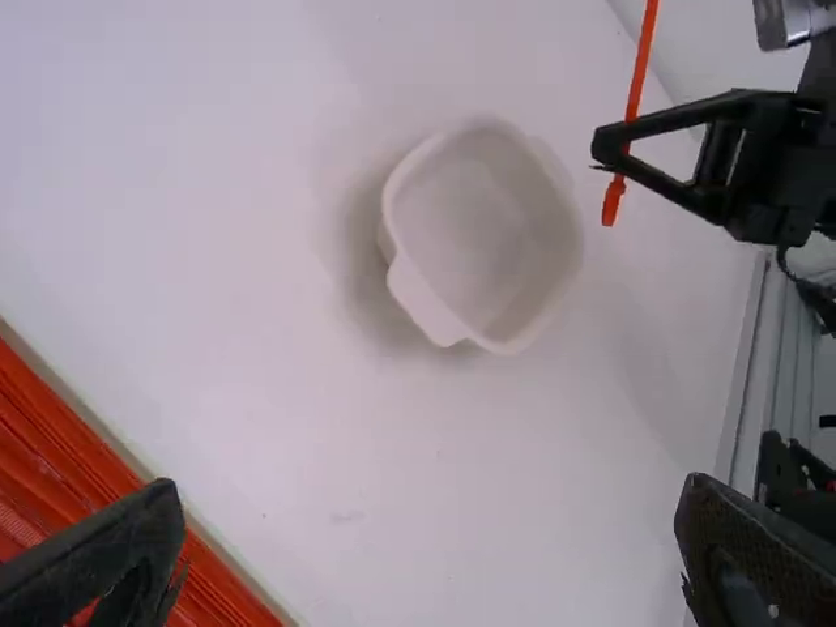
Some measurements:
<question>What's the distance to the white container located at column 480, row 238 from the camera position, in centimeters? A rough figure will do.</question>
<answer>40</answer>
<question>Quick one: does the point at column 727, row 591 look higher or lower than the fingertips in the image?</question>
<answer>lower</answer>
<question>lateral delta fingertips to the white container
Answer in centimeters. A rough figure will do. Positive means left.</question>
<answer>-4</answer>
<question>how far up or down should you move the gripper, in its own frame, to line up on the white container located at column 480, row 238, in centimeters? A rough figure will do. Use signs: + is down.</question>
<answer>5</answer>
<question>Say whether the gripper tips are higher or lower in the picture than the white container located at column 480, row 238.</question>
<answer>lower</answer>
